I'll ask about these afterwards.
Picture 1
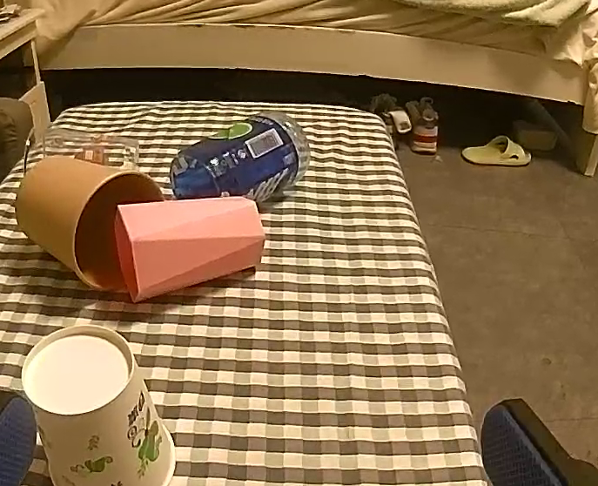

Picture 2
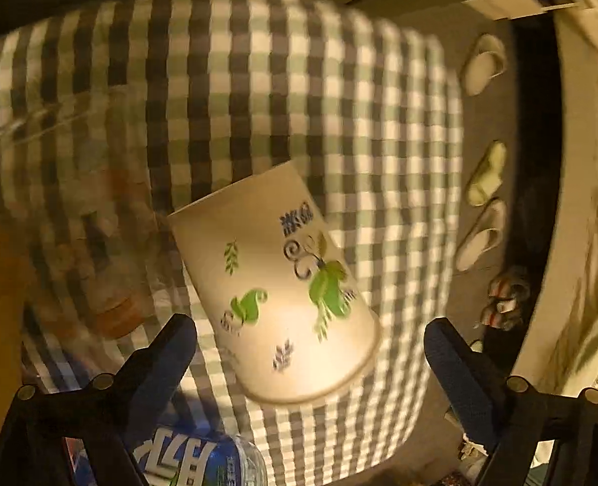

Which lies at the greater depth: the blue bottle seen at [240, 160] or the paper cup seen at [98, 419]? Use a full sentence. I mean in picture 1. When the blue bottle seen at [240, 160] and the paper cup seen at [98, 419] are compared by camera distance, the farther is the blue bottle.
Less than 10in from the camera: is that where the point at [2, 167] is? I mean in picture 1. no
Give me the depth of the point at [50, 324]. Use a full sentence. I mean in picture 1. The camera sees the point at [50, 324] at a depth of 13.2in.
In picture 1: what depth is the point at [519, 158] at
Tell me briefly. The camera depth at the point at [519, 158] is 64.5in.
